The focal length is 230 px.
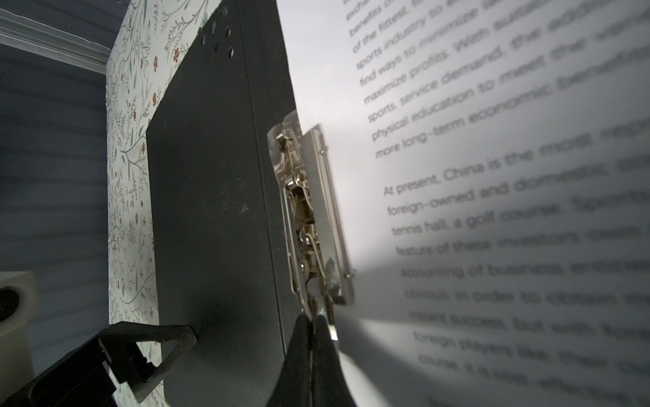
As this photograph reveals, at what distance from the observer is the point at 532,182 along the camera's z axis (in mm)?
57

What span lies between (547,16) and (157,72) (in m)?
0.35

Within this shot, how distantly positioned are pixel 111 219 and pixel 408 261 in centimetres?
64.2

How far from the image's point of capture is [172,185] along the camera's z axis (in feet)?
0.78

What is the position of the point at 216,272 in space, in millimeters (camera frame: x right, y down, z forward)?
(-74, 53, 175)

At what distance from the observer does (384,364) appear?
83 mm

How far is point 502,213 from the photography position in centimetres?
6.1

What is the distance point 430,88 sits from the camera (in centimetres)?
7.0

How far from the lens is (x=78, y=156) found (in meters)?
0.54

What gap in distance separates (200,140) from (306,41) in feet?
0.42

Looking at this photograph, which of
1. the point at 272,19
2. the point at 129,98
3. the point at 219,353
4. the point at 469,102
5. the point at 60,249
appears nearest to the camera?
the point at 469,102

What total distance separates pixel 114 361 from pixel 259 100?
0.798 feet

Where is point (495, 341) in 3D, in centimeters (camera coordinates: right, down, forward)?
(5.0, 3.6, 6.2)

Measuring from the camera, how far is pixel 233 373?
0.16 metres

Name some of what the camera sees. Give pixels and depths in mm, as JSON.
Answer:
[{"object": "metal clip", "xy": [309, 218], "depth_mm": 108}]

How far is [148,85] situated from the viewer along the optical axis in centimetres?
29.9

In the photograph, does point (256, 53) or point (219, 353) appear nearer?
point (256, 53)
